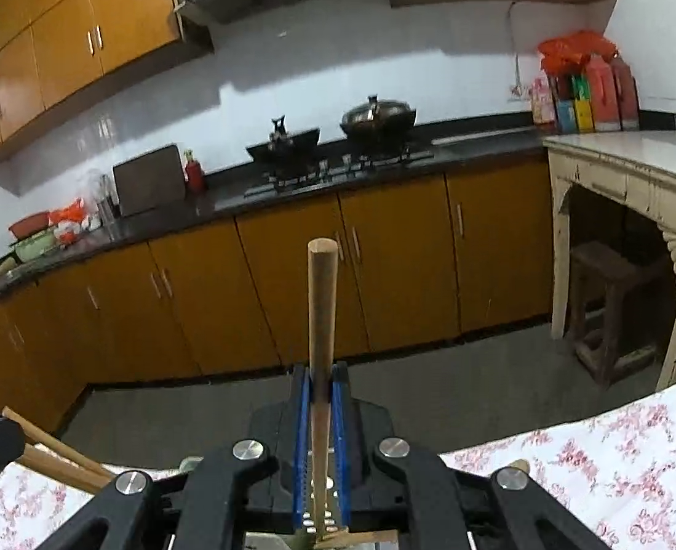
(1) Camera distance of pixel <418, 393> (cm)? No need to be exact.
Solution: 134 centimetres
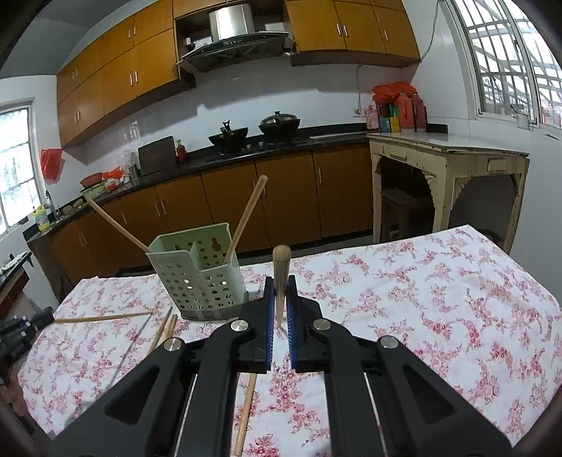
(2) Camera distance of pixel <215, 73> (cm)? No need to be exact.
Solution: 154 centimetres
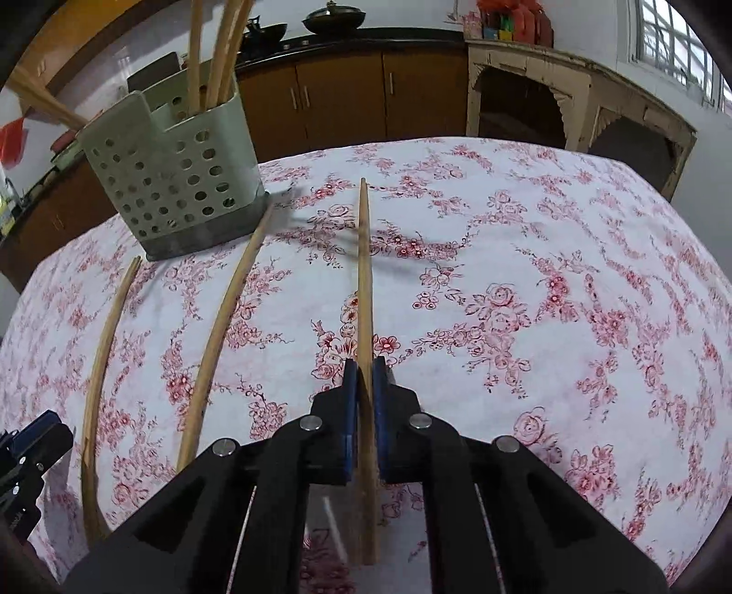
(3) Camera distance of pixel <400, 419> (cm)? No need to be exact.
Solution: 8 centimetres
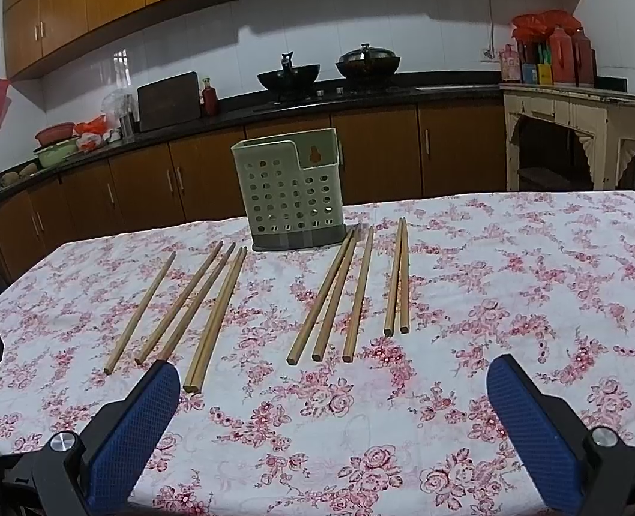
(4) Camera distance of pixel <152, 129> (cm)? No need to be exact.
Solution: 206 centimetres
